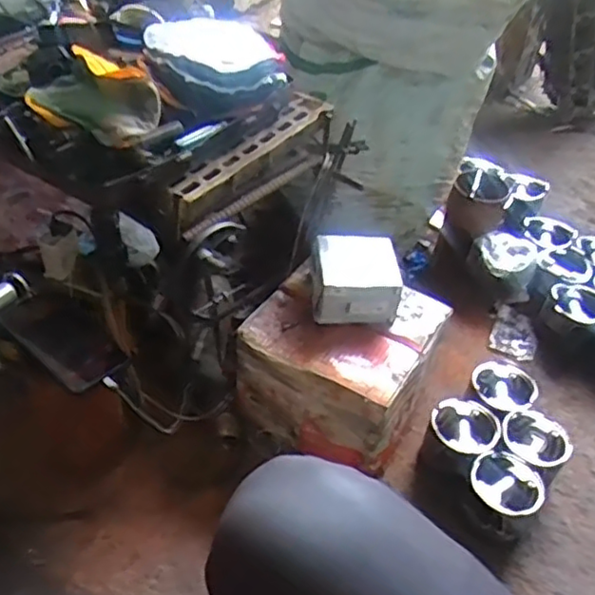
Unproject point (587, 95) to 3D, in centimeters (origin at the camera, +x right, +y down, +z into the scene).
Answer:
(75.1, -52.1, 173.3)

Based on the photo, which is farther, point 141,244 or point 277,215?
point 277,215

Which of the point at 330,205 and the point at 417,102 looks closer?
the point at 417,102

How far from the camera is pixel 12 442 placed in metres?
0.875

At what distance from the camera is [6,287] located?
0.425 meters

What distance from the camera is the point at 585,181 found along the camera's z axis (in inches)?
61.44

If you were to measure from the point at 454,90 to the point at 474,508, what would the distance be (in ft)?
2.112

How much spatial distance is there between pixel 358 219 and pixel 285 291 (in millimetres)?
332

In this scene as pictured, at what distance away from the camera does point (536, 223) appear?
126.9 cm

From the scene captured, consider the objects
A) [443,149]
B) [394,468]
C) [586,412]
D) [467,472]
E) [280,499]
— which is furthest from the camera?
[443,149]

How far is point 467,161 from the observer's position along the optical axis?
1.374 metres

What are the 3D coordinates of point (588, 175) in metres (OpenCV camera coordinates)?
(0.691, -0.289, 1.578)

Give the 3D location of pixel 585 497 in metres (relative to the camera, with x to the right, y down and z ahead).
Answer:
(0.400, 0.279, 0.902)

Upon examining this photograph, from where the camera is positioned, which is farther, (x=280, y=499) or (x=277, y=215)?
(x=277, y=215)

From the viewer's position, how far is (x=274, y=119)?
86.2cm

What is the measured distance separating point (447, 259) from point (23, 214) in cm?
72.4

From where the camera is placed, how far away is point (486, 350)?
3.612 feet

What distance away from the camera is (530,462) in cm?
84.8

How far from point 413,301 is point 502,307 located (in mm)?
331

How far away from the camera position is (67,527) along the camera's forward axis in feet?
2.598

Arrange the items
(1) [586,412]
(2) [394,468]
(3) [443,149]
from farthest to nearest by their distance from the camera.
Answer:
(3) [443,149] → (1) [586,412] → (2) [394,468]

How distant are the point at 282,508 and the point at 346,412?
46.1 centimetres

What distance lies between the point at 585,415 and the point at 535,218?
43.4 centimetres
